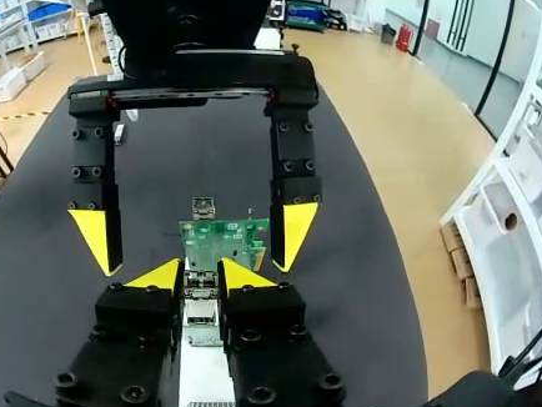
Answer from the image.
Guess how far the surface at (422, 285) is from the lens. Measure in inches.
I'd say 44.9 in.
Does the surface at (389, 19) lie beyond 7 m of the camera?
No.
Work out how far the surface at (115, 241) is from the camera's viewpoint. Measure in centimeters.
Somewhere near 12.2 cm.
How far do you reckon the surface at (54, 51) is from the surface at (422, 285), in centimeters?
I get 477.5 cm.
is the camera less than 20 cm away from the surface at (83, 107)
Yes.
